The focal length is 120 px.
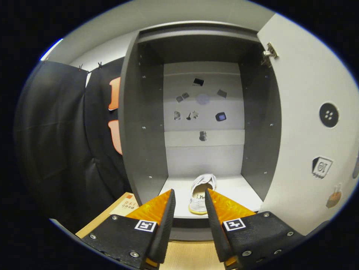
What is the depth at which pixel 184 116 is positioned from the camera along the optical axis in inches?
19.55

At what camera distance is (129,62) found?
0.211 metres

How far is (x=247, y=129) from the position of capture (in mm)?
431

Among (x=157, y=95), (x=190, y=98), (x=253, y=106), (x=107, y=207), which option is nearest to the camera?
(x=253, y=106)

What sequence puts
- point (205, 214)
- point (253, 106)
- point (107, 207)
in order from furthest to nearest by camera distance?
point (107, 207) > point (253, 106) > point (205, 214)

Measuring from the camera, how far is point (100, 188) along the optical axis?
0.751 m

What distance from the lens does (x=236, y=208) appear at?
8.2cm

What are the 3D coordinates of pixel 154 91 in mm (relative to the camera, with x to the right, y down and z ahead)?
(-87, -167, 386)

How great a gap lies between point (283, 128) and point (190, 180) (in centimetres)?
40.9

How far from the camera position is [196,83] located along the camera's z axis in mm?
485

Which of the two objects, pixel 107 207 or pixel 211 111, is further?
pixel 107 207

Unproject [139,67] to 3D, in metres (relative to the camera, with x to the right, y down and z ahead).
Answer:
(-0.109, -0.201, 0.264)

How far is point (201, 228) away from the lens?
1.068ft

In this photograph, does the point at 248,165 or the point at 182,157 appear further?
the point at 182,157

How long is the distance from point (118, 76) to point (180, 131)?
2.389 ft

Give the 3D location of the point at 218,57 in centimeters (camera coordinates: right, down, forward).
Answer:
(15.5, -37.9, 40.0)

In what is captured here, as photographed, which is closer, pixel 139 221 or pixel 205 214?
pixel 139 221

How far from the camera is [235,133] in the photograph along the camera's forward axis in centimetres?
46.8

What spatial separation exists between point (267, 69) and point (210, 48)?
223mm

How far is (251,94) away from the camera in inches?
14.40

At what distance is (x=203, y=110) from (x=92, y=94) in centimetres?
94.1

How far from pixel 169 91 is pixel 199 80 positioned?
0.143m

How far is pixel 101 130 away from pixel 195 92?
72.1 cm
